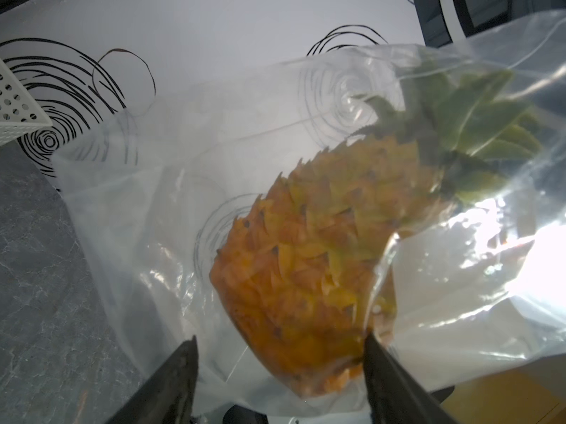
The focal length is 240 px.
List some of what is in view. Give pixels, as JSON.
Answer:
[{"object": "orange pineapple", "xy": [306, 257]}]

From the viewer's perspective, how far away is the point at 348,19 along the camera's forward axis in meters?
0.603

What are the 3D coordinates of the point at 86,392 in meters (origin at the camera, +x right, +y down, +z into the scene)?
(-0.254, 0.218, 0.297)

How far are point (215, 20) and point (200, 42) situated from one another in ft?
0.188

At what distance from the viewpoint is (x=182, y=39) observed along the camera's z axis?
0.512 metres

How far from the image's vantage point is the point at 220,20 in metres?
0.526

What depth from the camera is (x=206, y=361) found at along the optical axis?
205 millimetres

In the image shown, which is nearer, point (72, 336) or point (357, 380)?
point (357, 380)

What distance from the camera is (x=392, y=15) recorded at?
0.631 meters

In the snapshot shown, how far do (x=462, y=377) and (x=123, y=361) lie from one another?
45.7 centimetres

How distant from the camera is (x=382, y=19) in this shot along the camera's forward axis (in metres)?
0.625

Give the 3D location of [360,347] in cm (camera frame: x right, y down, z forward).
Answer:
(2.3, 3.9, 7.3)

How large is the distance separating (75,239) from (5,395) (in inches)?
10.10

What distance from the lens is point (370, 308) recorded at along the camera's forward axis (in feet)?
0.252

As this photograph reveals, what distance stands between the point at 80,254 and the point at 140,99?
1.044 feet

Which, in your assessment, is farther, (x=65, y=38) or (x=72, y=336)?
(x=65, y=38)

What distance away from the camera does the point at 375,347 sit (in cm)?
8.4

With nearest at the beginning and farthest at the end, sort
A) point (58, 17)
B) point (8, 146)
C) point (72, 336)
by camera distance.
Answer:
point (72, 336), point (8, 146), point (58, 17)
